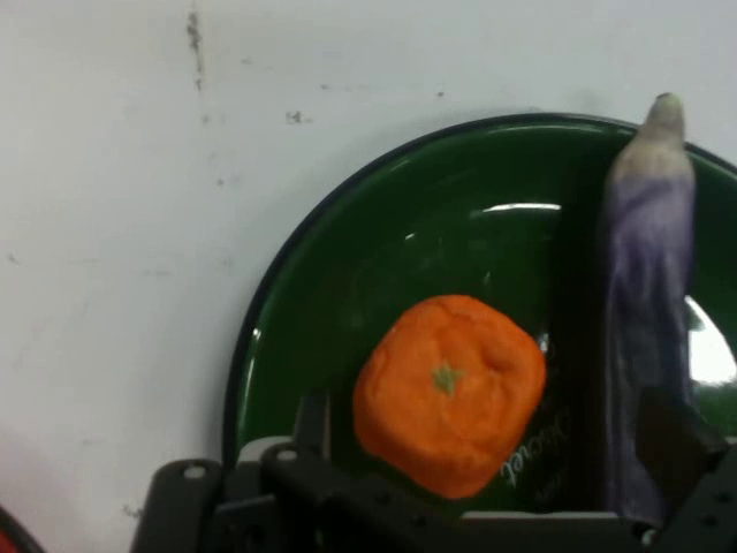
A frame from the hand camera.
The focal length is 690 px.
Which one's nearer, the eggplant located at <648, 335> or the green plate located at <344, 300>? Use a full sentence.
Between the eggplant located at <648, 335> and the green plate located at <344, 300>, the one that comes first in depth is the eggplant.
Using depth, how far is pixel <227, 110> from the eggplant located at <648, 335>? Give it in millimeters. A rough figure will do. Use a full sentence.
Pixel <227, 110> and the eggplant located at <648, 335> sit about 189 millimeters from each other.
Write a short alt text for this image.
An orange fruit-like item and a purple eggplant on a dark green plate, seen past a robot gripper.
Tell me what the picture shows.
The picture shows a dark green plate holding a wrinkled orange object with a small green mark and a long purple eggplant, with black gripper parts in front.
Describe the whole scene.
A glossy green plate with a dark rim sits on a white surface marked with scuffs and specks. On it are a squashed-looking orange item and a long purple eggplant with a pale tip. Black gripper parts reach in along the bottom edge, and a bit of something red shows in the lower left corner.
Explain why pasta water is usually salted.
Salting the water seasons the pasta as it cooks.
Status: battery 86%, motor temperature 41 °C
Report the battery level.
86%
